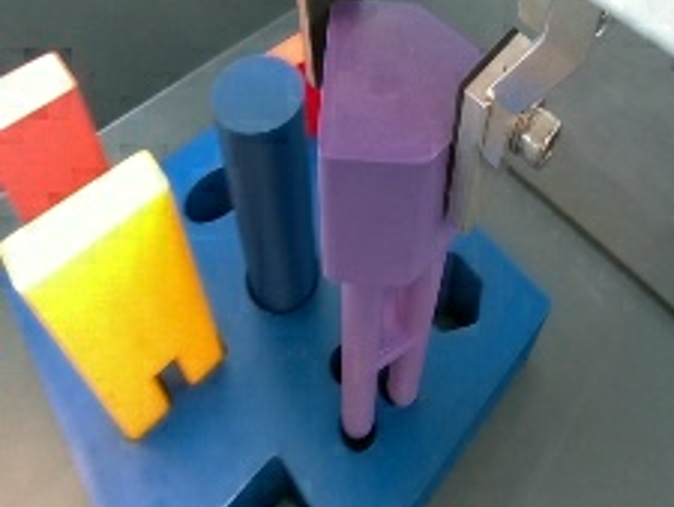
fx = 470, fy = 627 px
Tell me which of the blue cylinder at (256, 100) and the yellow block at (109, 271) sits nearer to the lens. The yellow block
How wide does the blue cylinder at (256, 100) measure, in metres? 0.035 m
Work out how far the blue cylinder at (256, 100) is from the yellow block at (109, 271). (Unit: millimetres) 76 mm
